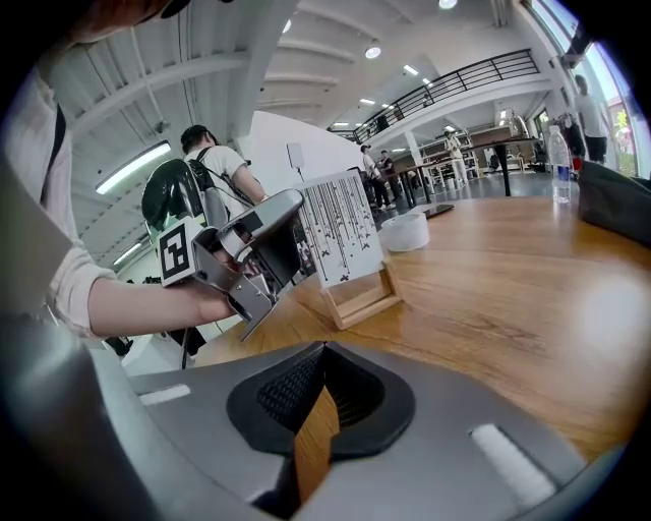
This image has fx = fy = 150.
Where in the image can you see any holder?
(359, 298)

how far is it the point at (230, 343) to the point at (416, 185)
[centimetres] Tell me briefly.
Straight line: 494.0 centimeters.

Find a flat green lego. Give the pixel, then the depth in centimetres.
I can't answer that: there isn't a flat green lego in the photo.

